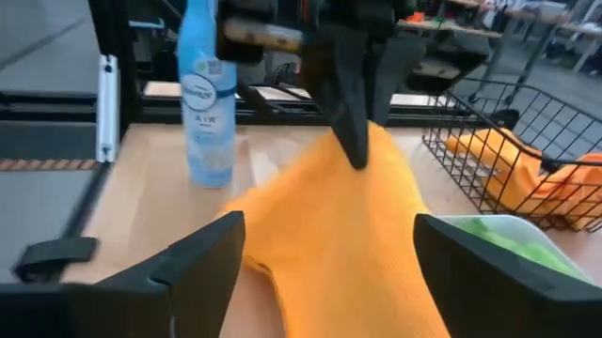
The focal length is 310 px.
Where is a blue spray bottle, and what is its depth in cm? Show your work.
Location: (208, 74)
Opposite edges: (182, 95), (234, 91)
Apparent size = sqrt((234 - 182)^2 + (95 - 91)^2) = 52 px
Actual size ≈ 5.5 cm
Distance from the camera = focal length * actual size / apparent size = 310 * 5.5 / 52 = 32.8 cm
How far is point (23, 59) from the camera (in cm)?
258.6
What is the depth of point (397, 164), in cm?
16.4
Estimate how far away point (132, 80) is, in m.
0.45
